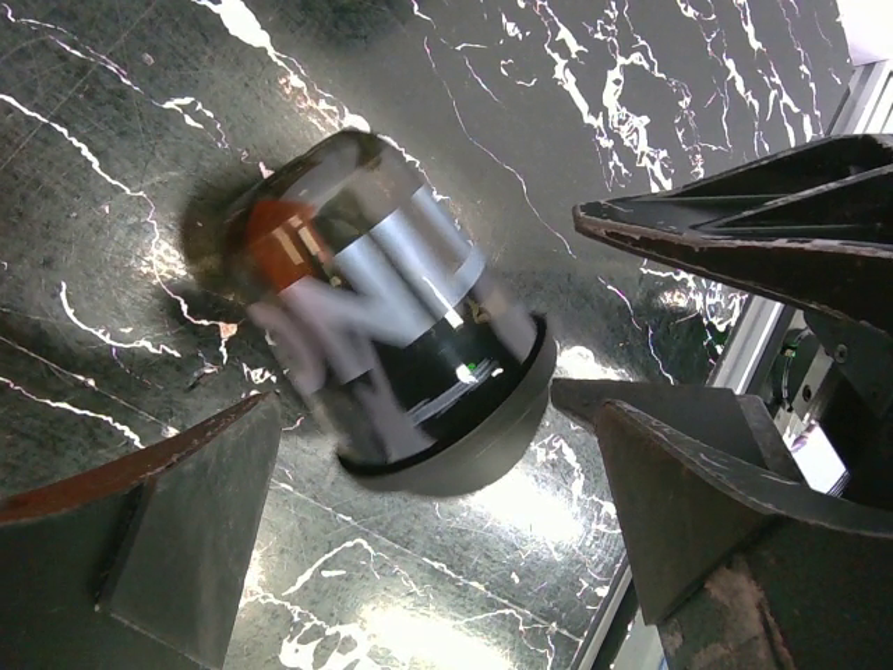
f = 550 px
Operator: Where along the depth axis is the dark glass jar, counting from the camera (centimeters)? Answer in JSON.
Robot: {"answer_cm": 15.1}
